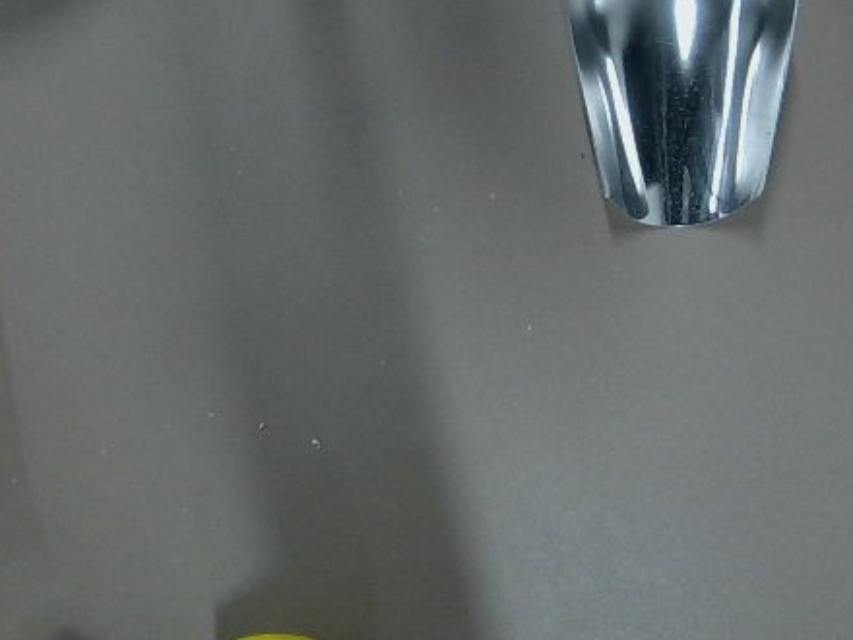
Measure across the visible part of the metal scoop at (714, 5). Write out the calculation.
Actual span ~ 9.5 cm
Opposite edges: (570, 5), (795, 5)
Span in the image = 795 - 570 = 225 px
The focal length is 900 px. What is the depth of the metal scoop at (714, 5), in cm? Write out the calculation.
Depth = focal length * actual span / span in the image = 900 * 9.5 / 225 = 38.0 cm
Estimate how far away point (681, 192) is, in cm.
39.7
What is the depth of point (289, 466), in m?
0.42
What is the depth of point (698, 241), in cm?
41.2
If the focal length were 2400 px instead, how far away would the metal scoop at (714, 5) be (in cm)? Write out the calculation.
Depth = focal length * actual span / span in the image = 2400 * 9.5 / 225 = 101.3 cm
